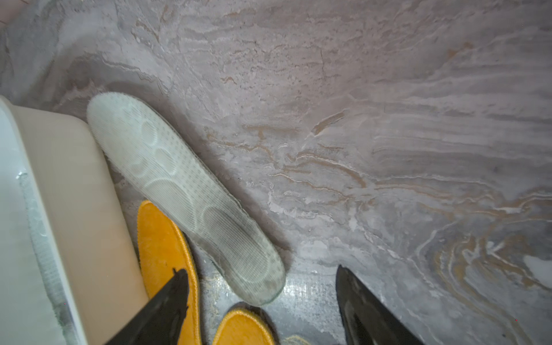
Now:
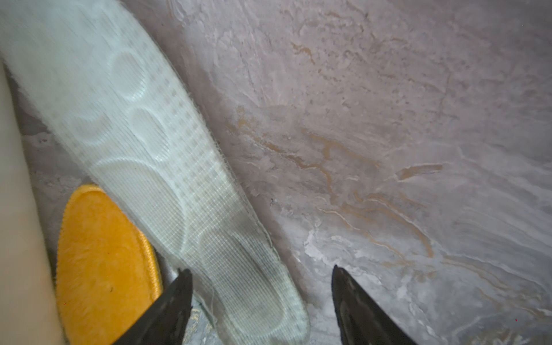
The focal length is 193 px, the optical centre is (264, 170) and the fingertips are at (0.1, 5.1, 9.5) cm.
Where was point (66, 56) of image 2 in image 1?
[123, 134]
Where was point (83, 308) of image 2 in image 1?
[155, 279]
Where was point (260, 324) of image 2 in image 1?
[254, 271]
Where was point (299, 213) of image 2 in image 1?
[258, 182]
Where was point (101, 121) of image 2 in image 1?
[143, 162]
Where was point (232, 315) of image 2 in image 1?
[235, 268]
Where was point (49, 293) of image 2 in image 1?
[138, 273]
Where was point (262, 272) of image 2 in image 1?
[244, 230]
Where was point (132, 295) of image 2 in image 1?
[176, 264]
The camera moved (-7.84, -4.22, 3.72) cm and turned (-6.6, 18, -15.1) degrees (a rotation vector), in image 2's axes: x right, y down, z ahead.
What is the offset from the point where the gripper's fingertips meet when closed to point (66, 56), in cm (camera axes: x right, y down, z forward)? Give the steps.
Same point in image 1: (123, 134)
Lens distortion: small
Corrected for the turn = (123, 134) rotated by (6.6, -18, 15.1) degrees = (13, 30)
Disparity in x = 13 − 66 = -53 px
Pixels from centre = 13 − 264 = -251 px
Depth = (focal length × move right − pixels from centre × move ahead) / disparity = (193 × (-7.84) − (-251) × 3.72) / (-53) = (-1513.12 − (-933.72)) / (-53) = -579.4 / (-53) = 10.9 cm
Right of the camera ≈ -11.2 cm
Down from the camera ≈ -6.0 cm
From the fingertips = (right, down, depth) − fingertips = (-11.2, -6.0, 10.9) − (0.1, 5.1, 9.5) = (-11.3, -11.1, 1.4) cm
Between the fingers? no
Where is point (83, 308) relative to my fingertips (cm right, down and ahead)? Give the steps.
Same point in image 1: (155, 279)
Lens distortion: small
Corrected for the turn = (155, 279) rotated by (6.6, -18, 15.1) degrees = (33, 231)
Disparity in y = 231 − 308 = -77 px
Pixels from centre = 231 − 170 = 61 px
Depth = (focal length × move down − pixels from centre × move ahead) / disparity = (193 × (-4.22) − 61 × 3.72) / (-77) = (-814.46 − 226.92) / (-77) = -1041.38 / (-77) = 13.5 cm
Right of the camera ≈ -12.7 cm
Down from the camera ≈ 9.1 cm
From the fingertips = (right, down, depth) − fingertips = (-12.7, 9.1, 13.5) − (0.1, 5.1, 9.5) = (-12.8, 4.0, 4.0) cm
Between the fingers? no
